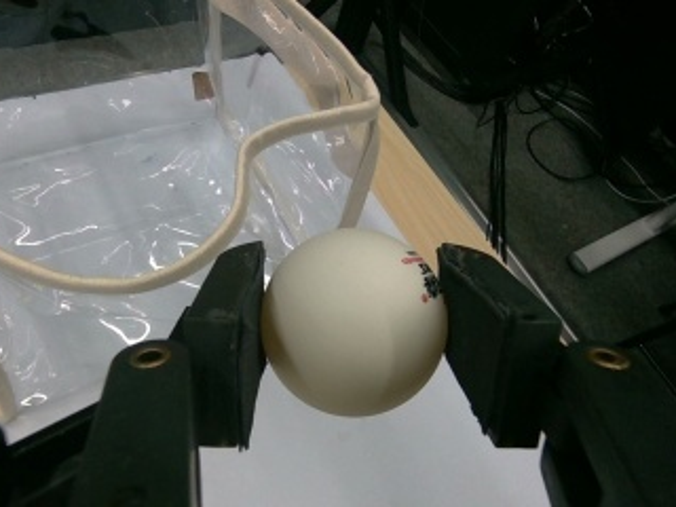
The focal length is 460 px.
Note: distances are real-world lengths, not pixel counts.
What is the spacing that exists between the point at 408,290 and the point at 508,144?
61.83 inches

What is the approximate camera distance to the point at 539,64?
1.60m

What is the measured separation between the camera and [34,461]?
62 millimetres

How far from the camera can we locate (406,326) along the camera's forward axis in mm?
89

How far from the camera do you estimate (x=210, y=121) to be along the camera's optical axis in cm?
43.3

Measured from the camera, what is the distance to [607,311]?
4.192 feet

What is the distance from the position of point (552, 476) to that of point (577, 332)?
4.265ft

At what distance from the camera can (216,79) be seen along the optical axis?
38.9cm

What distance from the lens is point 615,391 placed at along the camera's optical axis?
64mm

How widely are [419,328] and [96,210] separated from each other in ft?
1.13

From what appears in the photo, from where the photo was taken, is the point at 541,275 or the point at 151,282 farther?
the point at 541,275

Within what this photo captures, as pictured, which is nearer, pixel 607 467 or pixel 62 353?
pixel 607 467

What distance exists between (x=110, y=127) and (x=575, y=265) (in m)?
1.27

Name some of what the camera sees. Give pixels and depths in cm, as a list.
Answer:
- white ball (353, 317): 8.8 cm
- white stand leg (655, 222): 142.7 cm

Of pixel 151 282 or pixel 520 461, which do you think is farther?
pixel 520 461

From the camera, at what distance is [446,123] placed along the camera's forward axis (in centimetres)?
150.3

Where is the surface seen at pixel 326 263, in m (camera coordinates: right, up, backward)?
(-0.003, -0.002, -0.095)

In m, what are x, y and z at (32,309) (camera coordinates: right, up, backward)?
(-0.214, -0.039, -0.308)
